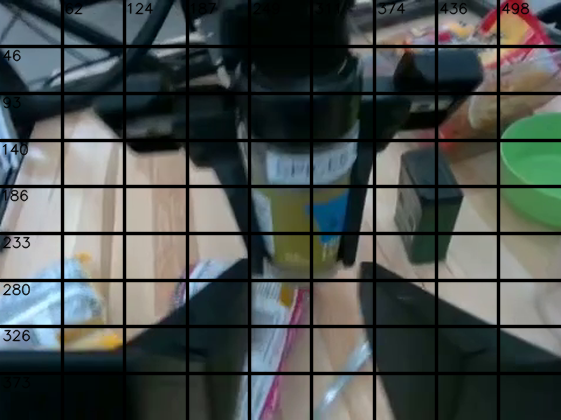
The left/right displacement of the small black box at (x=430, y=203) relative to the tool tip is 101 mm right.
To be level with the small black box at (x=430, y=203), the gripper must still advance 159 mm.
